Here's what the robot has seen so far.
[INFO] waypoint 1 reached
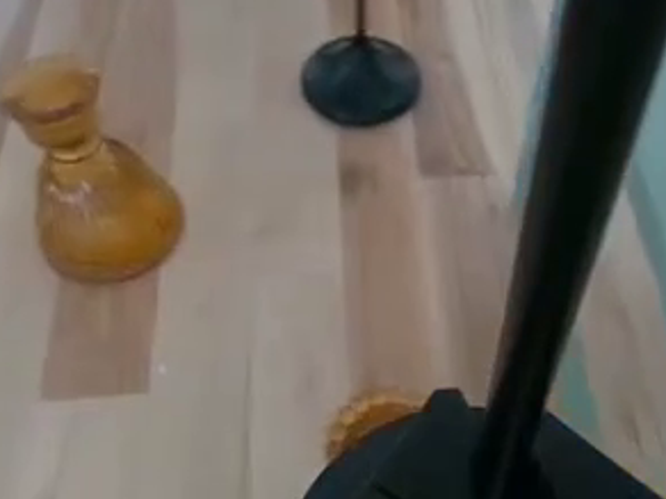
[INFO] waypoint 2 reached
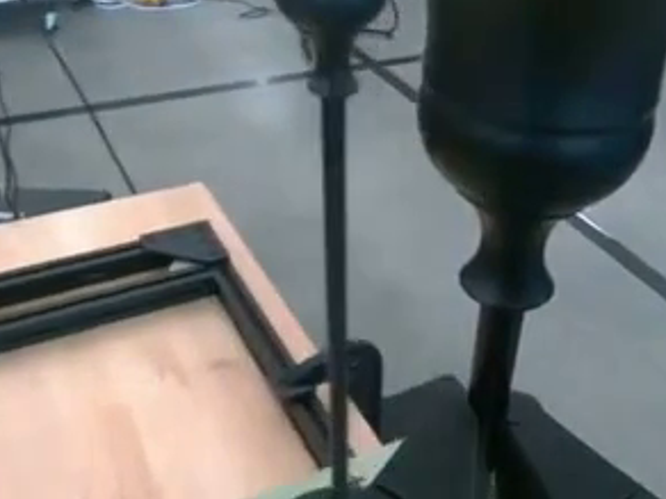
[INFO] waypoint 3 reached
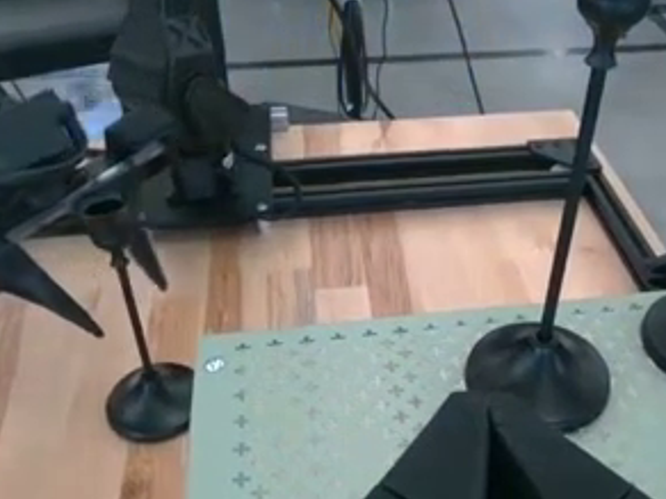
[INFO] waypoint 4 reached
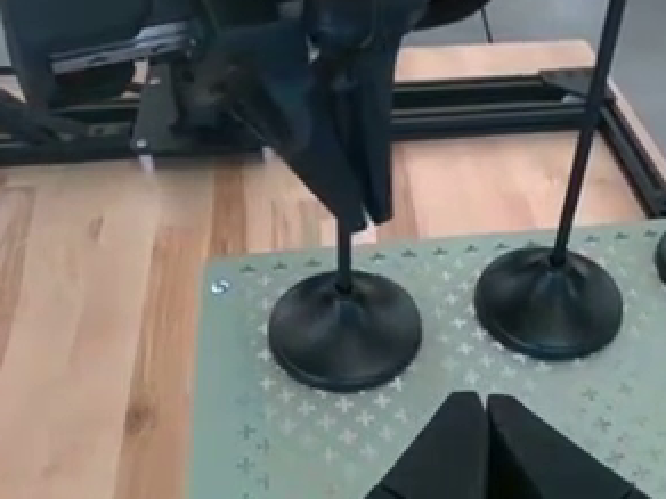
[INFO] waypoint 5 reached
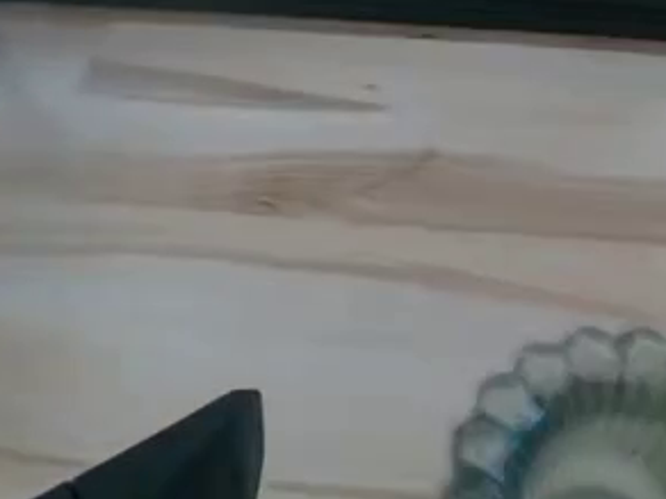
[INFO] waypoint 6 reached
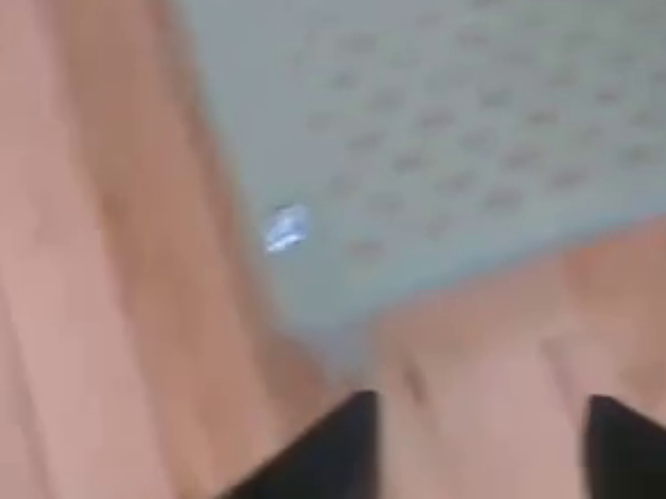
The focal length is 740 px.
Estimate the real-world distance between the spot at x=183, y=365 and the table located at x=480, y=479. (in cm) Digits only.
12.5

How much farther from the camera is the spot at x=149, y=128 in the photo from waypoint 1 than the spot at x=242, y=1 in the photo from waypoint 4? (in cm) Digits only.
17.4

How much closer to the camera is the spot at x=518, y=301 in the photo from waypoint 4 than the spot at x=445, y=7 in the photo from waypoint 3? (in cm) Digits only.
323.0

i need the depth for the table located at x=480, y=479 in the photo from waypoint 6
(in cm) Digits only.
27.9

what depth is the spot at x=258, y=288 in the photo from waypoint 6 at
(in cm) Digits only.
30.6

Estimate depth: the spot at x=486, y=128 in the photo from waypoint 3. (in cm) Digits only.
81.6

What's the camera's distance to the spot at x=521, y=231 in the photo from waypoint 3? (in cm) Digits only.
66.9

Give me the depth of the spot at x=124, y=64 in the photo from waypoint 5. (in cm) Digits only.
27.1

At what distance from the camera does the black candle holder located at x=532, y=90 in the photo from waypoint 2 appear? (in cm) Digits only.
7.6

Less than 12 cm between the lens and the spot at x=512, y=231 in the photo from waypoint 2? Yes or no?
Yes

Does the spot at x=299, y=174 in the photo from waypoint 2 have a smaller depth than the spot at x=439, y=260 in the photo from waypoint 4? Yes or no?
No

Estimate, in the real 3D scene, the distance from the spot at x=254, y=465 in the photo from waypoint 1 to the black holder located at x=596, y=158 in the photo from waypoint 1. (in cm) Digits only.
27.7

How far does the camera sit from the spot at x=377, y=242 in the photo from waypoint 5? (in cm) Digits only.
21.2

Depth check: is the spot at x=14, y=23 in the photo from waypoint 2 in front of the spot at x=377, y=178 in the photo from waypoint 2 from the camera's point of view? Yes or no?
No

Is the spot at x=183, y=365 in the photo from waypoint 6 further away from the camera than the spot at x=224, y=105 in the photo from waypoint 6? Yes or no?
Yes

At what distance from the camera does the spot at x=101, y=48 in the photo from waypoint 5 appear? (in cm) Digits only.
27.8

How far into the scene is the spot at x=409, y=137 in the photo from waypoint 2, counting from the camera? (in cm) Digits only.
281.4

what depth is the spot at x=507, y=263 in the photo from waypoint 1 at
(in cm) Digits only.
35.8

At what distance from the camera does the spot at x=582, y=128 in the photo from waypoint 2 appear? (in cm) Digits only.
7.8

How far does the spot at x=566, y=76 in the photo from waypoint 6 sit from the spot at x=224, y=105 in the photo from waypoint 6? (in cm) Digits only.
7.8

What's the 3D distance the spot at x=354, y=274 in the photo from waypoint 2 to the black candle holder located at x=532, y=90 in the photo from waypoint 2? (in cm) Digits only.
203.9

